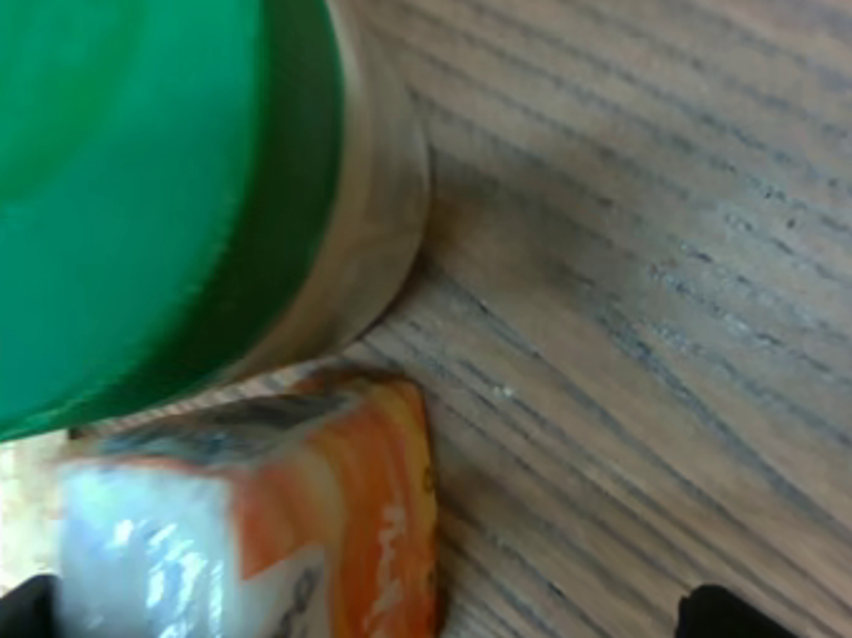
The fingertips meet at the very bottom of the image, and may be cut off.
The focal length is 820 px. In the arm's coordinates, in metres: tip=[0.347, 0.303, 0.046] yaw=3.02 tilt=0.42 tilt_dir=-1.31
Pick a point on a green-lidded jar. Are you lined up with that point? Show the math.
Green-lidded jar: at (21, 139)
Spot straight below the gripper: (435, 532)
Offset right in the picture ≈ -0.027 m
Offset up in the picture ≈ 0.051 m
Picture right, in the arm's axes = (cos(yaw), sin(yaw)) = (cos(3.02), sin(3.02)) = (-0.993, 0.121)
Picture up, in the arm's axes = (-sin(yaw), cos(yaw)) = (-0.121, -0.993)
Move = offset right × picture right + offset up × picture up = -0.027 × (-0.993, 0.121) + 0.051 × (-0.121, -0.993) = (0.021, -0.054) m
Target = tip + move = (0.347, 0.303) + (0.021, -0.054) = (0.368, 0.249) m
Length of the move = √(0.021² + (-0.054)²) = 0.058 m
Lined up (within 0.02 m)? 0.058 ≥ 0.02, so no
